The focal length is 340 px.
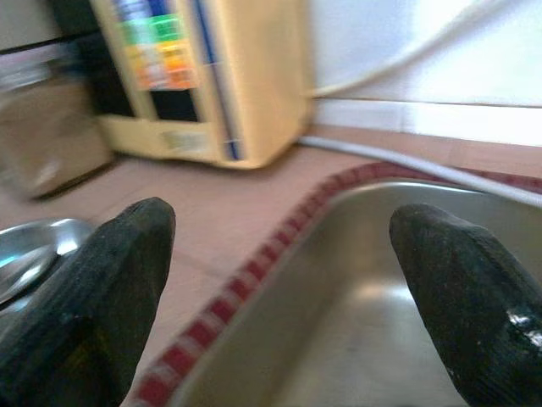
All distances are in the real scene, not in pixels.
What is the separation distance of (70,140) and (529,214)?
1.473 feet

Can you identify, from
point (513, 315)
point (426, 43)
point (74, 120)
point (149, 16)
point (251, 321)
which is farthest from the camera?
point (74, 120)

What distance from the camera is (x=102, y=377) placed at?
6.1 cm

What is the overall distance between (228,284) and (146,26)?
232 mm

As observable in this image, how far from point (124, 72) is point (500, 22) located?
35.3 cm

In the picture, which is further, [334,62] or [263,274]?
[334,62]

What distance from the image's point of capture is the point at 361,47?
370mm

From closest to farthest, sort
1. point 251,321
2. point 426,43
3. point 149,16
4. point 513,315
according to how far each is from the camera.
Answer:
point 513,315 → point 251,321 → point 149,16 → point 426,43

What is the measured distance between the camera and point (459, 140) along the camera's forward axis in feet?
1.175

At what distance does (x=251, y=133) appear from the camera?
30.7 cm

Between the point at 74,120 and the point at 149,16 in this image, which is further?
the point at 74,120

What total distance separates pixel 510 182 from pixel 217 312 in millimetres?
263

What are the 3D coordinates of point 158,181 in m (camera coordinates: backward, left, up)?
(-0.381, 0.124, 0.020)

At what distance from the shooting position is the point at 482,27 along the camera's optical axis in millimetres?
302

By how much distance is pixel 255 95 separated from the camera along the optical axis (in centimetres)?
29.3

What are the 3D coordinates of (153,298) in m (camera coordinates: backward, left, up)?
(-0.081, 0.028, -0.024)

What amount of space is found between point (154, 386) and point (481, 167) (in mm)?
319

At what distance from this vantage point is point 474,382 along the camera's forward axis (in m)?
0.066

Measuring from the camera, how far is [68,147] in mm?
375

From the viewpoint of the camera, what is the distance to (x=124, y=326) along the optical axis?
6.6cm

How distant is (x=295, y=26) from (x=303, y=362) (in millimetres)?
318

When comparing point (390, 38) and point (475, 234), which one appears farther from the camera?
point (390, 38)

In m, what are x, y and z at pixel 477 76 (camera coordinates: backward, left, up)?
(-0.325, -0.200, 0.117)
